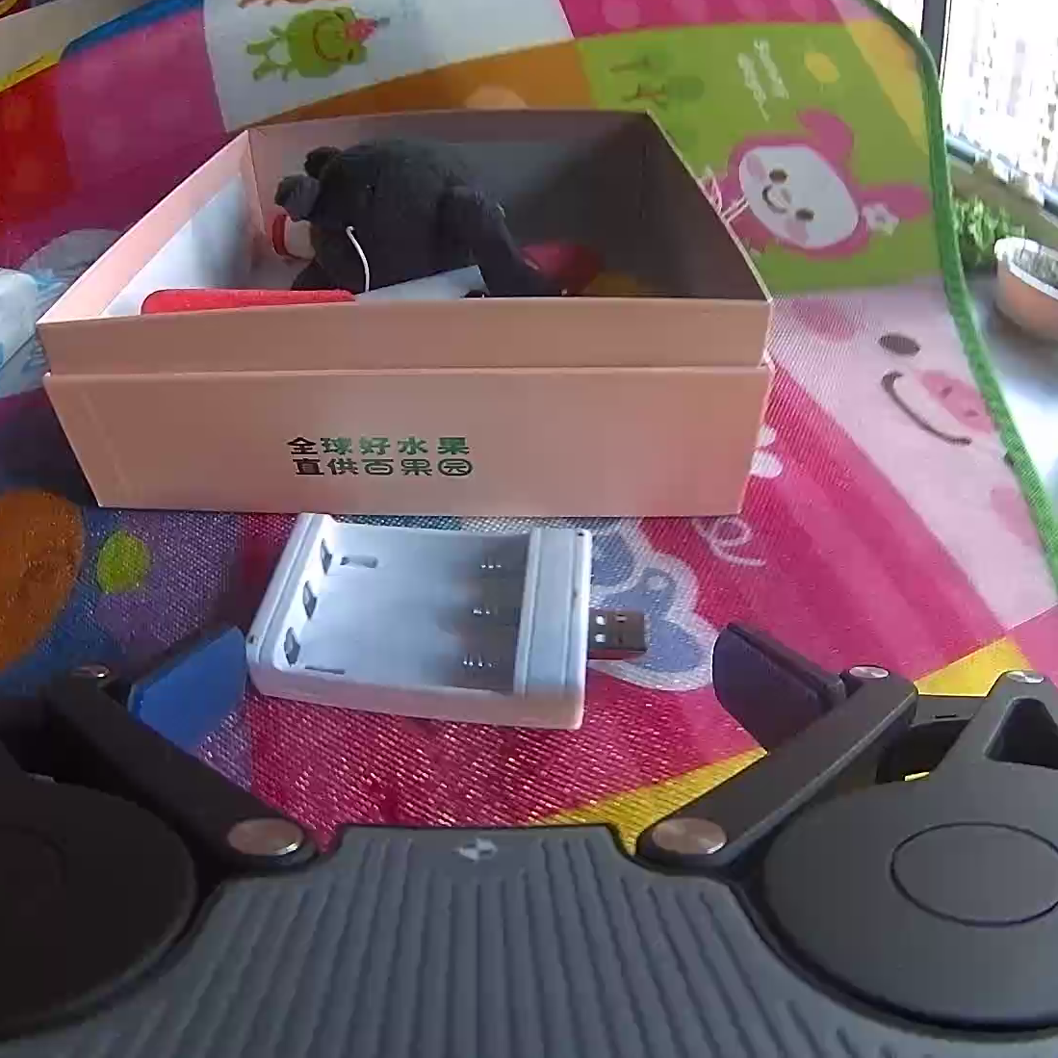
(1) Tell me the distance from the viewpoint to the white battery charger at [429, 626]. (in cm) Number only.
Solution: 16.0
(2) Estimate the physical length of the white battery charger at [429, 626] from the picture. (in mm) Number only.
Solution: 91
